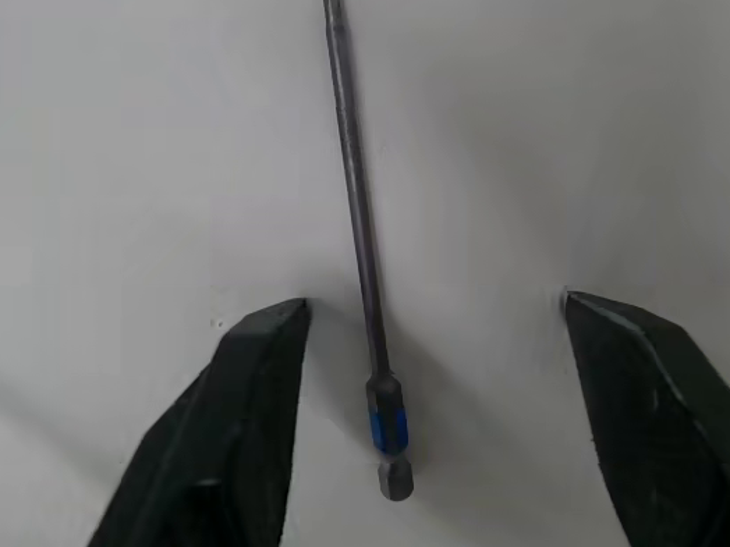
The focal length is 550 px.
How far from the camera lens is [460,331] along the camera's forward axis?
10.3cm

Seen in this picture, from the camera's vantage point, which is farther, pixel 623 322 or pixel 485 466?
pixel 485 466

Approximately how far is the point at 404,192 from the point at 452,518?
0.067 meters

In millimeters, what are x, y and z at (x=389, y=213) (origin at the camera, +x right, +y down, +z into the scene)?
(4, -11, 98)

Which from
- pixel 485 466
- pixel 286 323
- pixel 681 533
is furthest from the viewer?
pixel 485 466

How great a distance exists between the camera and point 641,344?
7.2 centimetres

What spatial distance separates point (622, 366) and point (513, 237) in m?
0.030

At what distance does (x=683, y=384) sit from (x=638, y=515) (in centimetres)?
2.1

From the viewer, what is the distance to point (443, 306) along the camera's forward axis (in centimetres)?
10.2

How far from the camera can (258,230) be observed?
0.331ft

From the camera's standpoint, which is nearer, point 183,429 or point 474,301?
point 183,429

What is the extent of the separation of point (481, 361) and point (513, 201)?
0.102 ft

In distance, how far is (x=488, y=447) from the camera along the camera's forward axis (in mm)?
108

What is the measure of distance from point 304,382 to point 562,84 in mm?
71

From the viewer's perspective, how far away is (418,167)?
9.6 centimetres

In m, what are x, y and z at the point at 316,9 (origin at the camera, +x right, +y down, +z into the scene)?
(-0.008, -0.044, 0.090)

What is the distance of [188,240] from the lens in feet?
0.336

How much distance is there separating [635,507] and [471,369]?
0.124ft

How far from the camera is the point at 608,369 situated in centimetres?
8.2

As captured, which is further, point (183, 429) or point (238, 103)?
point (238, 103)

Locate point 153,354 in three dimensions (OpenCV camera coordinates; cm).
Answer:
(-4.1, 1.6, 10.8)

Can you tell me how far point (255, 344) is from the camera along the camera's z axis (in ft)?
0.255

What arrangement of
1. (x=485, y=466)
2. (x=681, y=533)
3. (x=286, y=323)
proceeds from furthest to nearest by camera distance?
1. (x=485, y=466)
2. (x=286, y=323)
3. (x=681, y=533)
